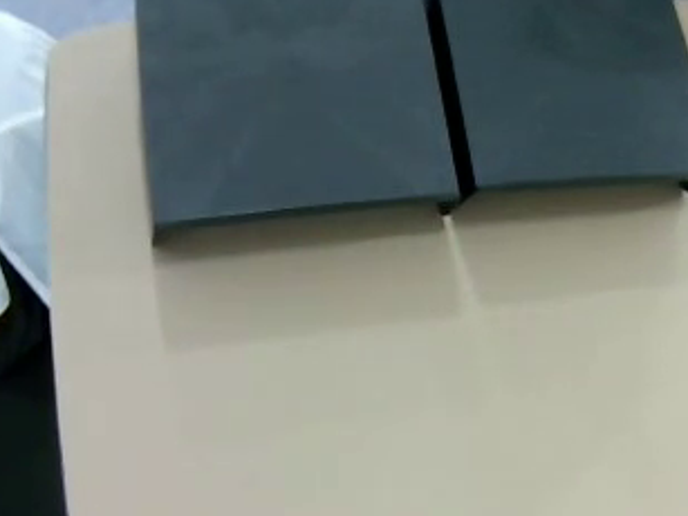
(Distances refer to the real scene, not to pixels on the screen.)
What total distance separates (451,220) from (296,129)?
0.485 ft

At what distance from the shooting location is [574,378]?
579 millimetres

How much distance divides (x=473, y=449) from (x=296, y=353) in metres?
0.14

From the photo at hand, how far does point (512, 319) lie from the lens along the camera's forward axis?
1.957 feet

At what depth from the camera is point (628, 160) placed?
599 mm

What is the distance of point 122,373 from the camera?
1.803 ft

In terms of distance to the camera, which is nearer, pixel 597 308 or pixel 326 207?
pixel 326 207

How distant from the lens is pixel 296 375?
0.56 m

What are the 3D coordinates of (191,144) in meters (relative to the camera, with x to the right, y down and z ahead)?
(-0.104, -0.079, 0.553)

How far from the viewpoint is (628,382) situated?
0.58 meters

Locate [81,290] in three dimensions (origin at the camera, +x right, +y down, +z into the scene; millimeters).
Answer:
(-192, 20, 577)

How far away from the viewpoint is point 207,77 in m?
0.57

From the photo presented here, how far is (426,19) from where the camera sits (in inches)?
24.89

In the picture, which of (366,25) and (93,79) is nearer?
(366,25)

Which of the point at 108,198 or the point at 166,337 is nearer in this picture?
the point at 166,337

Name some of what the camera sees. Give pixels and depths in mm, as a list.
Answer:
- stand (413, 39): 597 mm

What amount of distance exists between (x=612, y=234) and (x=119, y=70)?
43.4cm

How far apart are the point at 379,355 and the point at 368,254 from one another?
0.08 metres
